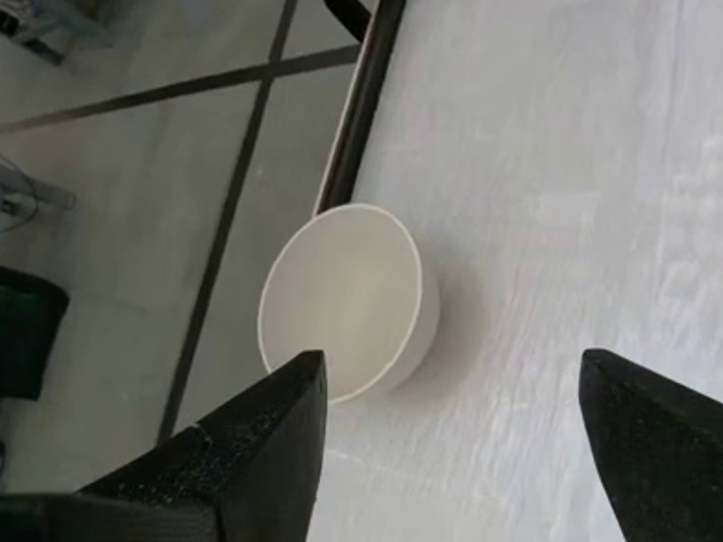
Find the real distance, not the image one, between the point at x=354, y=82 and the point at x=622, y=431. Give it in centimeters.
about 55.8 centimeters
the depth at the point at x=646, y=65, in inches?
about 17.0 inches
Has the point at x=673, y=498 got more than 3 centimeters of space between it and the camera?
yes
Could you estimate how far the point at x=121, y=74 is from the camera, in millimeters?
about 3176 millimeters
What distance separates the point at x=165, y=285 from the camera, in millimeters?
about 2335 millimeters
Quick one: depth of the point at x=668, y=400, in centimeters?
about 8.0 centimeters
